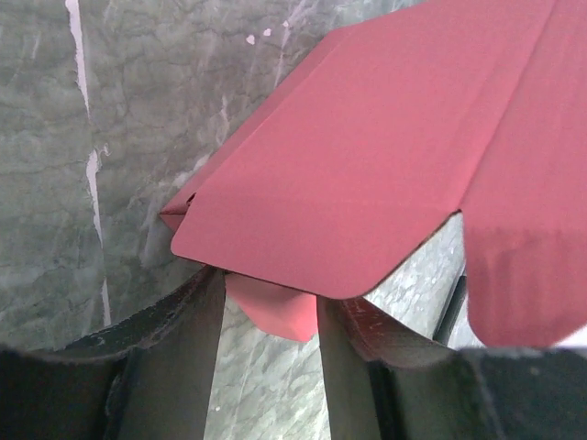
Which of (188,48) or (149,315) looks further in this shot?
(188,48)

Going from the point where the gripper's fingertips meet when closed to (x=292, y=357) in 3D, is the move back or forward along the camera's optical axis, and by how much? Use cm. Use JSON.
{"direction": "forward", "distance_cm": 6.2}

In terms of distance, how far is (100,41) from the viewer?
11.6 centimetres

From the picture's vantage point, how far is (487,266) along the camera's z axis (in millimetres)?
73

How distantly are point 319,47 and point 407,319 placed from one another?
23.0 cm

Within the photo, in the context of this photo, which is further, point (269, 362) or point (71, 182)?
point (269, 362)

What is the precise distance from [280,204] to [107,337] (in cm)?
5.4

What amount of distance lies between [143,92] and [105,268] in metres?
0.059

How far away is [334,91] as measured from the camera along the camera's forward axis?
0.481 ft

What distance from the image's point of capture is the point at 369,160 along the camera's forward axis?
106mm

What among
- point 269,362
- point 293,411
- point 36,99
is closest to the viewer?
point 36,99

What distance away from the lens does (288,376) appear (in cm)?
21.0

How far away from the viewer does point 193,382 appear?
0.308 ft

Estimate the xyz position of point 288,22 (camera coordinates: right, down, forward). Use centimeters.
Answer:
(-0.2, -8.8, 17.7)

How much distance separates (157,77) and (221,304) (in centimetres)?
8.0

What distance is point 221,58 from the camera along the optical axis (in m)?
0.151

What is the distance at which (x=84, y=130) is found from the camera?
4.58 inches

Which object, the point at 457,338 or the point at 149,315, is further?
the point at 457,338

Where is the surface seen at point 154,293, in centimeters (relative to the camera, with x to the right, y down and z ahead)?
(-5.0, 2.7, 14.1)

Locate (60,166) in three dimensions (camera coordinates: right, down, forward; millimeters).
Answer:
(-67, -15, 112)

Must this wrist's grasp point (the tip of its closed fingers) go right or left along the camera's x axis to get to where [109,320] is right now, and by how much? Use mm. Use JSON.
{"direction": "left", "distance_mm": 52}

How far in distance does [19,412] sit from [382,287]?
0.264 meters

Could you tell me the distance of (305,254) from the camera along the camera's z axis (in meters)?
0.091

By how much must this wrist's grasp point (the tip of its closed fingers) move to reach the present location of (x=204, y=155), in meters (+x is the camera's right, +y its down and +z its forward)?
(-0.025, -0.043, 0.002)

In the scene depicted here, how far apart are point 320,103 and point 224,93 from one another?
39mm

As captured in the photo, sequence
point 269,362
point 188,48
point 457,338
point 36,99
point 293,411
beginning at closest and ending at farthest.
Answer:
point 36,99 → point 188,48 → point 269,362 → point 293,411 → point 457,338

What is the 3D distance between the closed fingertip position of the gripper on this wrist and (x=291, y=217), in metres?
0.049
